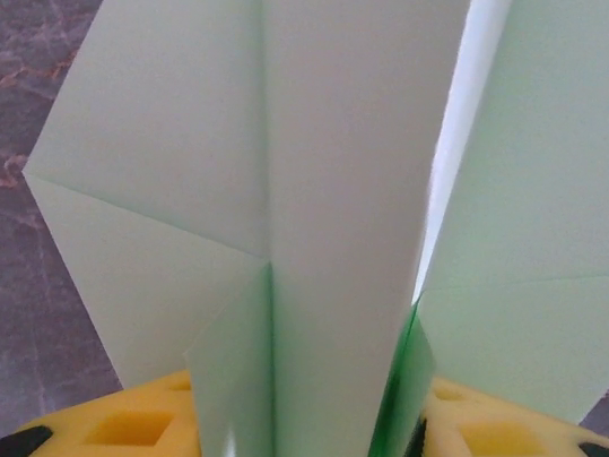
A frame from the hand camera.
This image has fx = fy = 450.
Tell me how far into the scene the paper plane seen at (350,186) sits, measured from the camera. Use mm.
Its depth is about 98 millimetres.

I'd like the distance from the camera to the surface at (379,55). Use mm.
The camera is 101 millimetres from the surface at (379,55).

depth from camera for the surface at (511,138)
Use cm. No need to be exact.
Maybe 11 centimetres.

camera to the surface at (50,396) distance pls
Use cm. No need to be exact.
About 9 centimetres.

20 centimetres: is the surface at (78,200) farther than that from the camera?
no

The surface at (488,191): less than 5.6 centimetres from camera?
no

